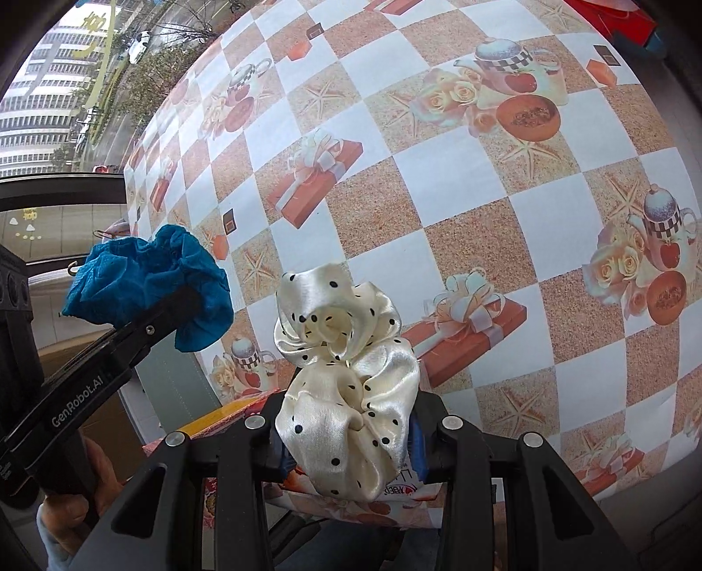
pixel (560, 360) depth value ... 0.15 m
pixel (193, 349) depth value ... 0.15 m
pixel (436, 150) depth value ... 0.18 m
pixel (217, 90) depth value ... 0.27 m
